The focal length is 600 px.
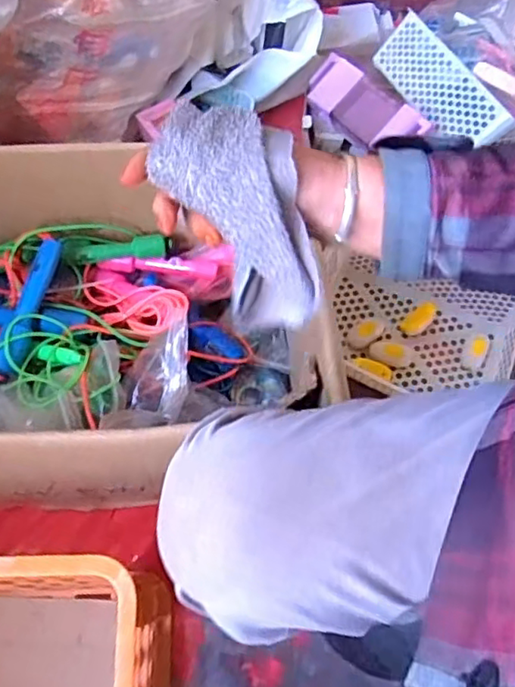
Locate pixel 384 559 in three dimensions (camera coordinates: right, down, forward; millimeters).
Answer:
(72, 119, 370)

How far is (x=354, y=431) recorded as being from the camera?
1.272 feet

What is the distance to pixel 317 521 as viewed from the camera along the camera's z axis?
35.5 centimetres

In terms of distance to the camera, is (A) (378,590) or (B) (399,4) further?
(B) (399,4)

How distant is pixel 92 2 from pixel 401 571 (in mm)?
672

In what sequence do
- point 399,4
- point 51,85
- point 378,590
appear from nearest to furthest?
point 378,590 → point 51,85 → point 399,4

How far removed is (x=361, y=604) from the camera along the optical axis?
15.22 inches

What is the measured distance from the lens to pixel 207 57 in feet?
3.042

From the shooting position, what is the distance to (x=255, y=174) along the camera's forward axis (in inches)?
13.64

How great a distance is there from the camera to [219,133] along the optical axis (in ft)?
1.166

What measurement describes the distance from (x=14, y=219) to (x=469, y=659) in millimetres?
680

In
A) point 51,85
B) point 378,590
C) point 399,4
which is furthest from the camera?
point 399,4

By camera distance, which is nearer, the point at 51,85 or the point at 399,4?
the point at 51,85

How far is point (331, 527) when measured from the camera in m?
0.357

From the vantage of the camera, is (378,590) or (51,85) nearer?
(378,590)

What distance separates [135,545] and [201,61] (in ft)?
2.392

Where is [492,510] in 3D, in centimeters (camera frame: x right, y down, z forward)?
(10.9, 7.4, 29.9)

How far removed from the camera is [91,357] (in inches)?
26.95

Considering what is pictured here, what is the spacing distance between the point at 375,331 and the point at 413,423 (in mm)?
505

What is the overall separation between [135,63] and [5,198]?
25.2 centimetres

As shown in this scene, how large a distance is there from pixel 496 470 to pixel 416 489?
3.02 inches

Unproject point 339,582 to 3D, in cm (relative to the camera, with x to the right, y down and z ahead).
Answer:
(4.6, 13.1, 36.8)

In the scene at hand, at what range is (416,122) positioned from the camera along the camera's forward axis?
2.751 feet
